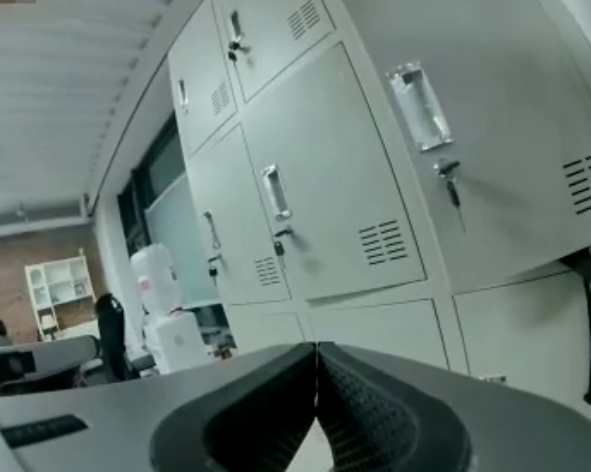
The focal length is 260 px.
Can you tell how far the surface at <138, 363> is from the camera in metres?
Answer: 2.20 m
the depth at the surface at <426, 9> in metres?
Answer: 0.24 m
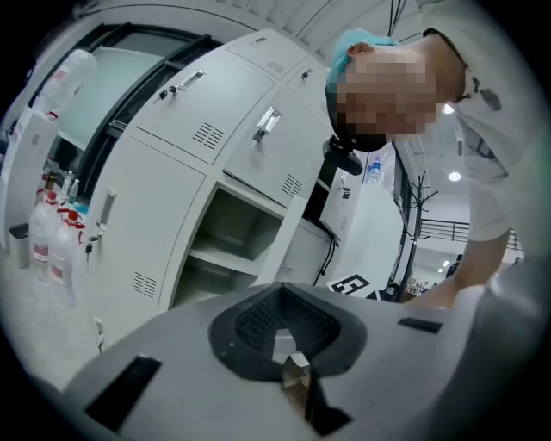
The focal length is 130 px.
Can you tell how far the surface at <170, 253> is from the camera in metres?
Answer: 0.27 m
the depth at the surface at <311, 235> in metres?
Answer: 0.47 m
